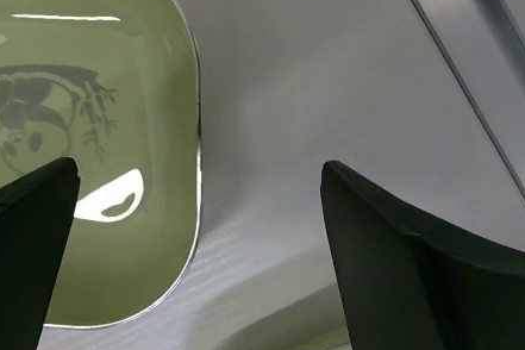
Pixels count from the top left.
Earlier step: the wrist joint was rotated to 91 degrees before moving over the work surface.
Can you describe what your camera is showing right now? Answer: A green tray or dish with rounded corners and a panda and bamboo design sits on a smooth grey metallic surface, with two dark gripper fingers in the foreground.
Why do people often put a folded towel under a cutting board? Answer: It keeps the board from sliding around while they chop.
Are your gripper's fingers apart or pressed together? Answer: The fingers are apart, with a wide gap between them.
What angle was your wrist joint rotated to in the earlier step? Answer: The wrist joint was rotated to 91 degrees.
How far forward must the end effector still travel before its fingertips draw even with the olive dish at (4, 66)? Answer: 0.063 m
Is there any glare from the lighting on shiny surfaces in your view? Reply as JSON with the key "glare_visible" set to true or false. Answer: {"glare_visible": true}
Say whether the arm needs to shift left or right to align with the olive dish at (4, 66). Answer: left
